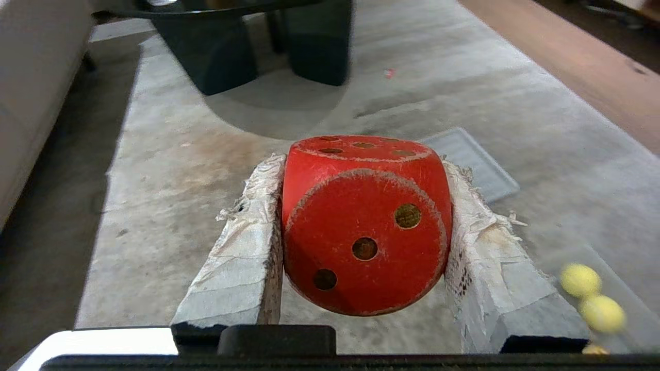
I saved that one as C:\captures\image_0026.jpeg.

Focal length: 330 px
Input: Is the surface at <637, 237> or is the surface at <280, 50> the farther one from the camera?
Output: the surface at <280, 50>
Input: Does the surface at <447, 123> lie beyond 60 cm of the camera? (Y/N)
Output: Y
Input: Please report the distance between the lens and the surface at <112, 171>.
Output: 106.4 cm
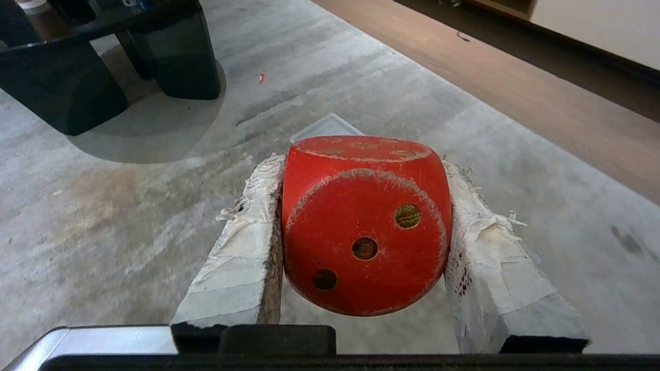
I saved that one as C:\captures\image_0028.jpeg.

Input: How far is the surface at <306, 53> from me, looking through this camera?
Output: 140.9 cm
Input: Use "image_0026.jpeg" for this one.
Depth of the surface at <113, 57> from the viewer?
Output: 156.9 cm
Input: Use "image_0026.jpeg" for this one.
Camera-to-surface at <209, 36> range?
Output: 110.7 cm
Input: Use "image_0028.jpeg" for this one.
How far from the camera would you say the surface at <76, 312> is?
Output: 76.4 cm
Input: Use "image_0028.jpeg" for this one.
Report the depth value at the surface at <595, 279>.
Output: 71.3 cm
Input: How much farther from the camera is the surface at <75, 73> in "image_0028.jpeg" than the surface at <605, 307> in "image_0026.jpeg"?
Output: 44.9 cm
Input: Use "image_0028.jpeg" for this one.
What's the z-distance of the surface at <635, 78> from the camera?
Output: 112.5 cm
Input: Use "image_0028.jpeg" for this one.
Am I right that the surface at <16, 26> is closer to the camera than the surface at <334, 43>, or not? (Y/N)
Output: Y
